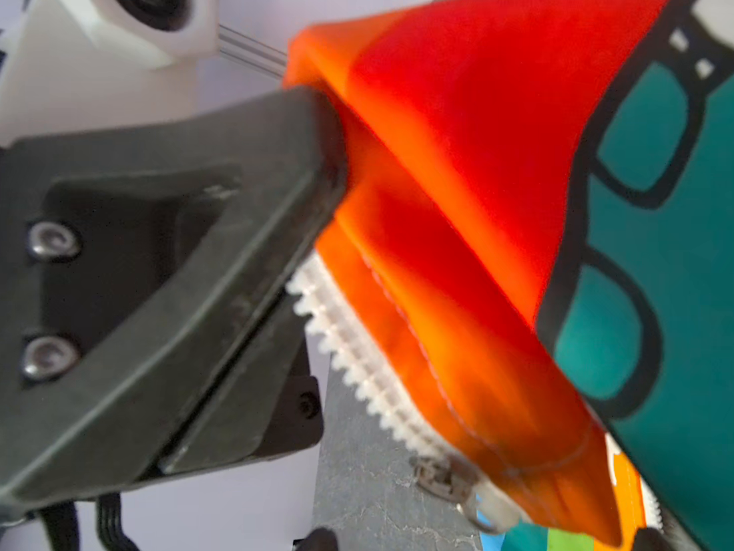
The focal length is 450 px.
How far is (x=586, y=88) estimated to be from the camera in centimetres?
6.2

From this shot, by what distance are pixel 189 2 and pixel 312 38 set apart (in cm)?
9.3

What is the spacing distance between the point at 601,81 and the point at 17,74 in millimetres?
140

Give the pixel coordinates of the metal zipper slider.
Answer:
(445, 475)

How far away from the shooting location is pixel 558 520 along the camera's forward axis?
75mm

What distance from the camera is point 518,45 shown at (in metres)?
0.065

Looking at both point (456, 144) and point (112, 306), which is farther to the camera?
point (112, 306)

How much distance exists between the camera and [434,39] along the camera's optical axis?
2.63 inches

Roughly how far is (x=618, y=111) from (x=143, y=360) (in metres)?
0.081

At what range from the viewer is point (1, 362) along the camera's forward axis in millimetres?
97

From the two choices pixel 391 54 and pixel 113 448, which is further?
pixel 113 448

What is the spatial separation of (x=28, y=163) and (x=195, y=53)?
0.060 meters

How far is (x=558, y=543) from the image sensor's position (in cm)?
24.4

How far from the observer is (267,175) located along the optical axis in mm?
72

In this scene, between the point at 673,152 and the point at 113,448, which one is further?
the point at 113,448

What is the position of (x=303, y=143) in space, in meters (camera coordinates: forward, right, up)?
(0.069, -0.008, 0.017)

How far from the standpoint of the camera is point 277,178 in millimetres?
71

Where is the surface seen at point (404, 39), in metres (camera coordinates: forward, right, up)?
(0.068, 0.006, 0.032)
